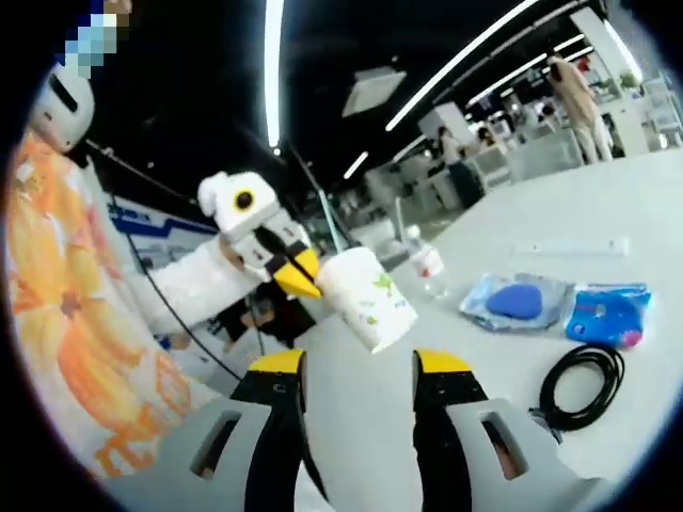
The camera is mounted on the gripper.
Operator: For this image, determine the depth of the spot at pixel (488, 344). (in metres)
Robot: Roughly 0.279 m
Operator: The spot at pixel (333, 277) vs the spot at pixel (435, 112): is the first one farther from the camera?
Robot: No
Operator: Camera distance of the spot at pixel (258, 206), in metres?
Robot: Roughly 0.244 m
